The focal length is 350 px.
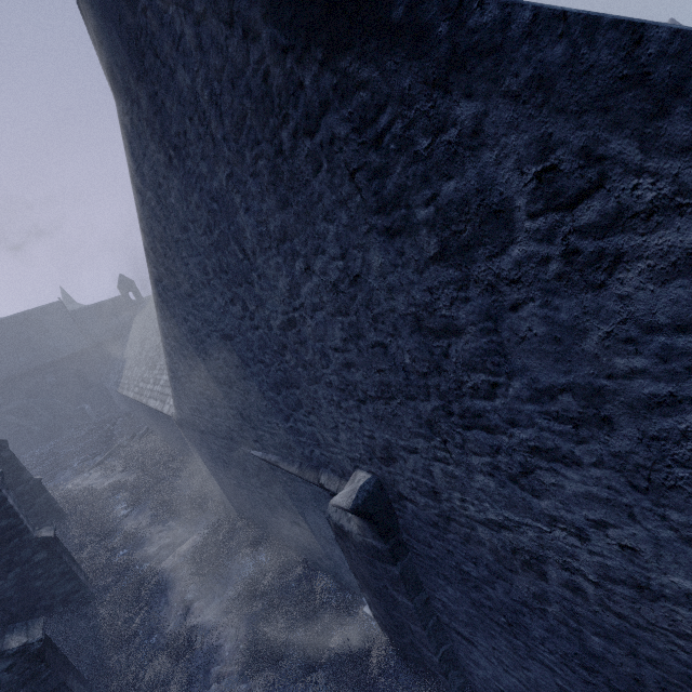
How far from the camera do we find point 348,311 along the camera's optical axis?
272 cm

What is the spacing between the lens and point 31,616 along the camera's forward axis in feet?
26.1

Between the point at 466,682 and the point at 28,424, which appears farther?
the point at 28,424

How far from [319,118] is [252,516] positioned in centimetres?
885

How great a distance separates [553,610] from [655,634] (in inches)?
26.8

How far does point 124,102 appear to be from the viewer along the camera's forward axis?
4.10m

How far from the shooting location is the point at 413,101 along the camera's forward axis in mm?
1618

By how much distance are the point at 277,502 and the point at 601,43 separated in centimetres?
728

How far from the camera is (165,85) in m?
3.33

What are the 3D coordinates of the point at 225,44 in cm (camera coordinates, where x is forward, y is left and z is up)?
(244, 85, 212)

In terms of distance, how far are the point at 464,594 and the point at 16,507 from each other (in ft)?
33.0

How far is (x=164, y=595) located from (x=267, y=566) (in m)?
2.87

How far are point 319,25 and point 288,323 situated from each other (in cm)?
234

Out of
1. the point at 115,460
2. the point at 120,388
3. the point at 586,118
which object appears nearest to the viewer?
the point at 586,118

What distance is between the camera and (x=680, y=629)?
70.1 inches

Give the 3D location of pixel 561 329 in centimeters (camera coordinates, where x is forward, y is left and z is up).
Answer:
(156, -98, 8)

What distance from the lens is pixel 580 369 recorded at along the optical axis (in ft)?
5.18

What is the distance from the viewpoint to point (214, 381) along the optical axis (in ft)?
20.2

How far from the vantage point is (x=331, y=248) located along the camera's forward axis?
254 centimetres

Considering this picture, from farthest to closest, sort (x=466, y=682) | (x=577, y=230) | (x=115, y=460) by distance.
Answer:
(x=115, y=460), (x=466, y=682), (x=577, y=230)

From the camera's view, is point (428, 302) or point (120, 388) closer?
point (428, 302)

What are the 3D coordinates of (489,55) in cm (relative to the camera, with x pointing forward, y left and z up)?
(136, -56, 114)

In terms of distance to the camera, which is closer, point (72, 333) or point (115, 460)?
point (115, 460)
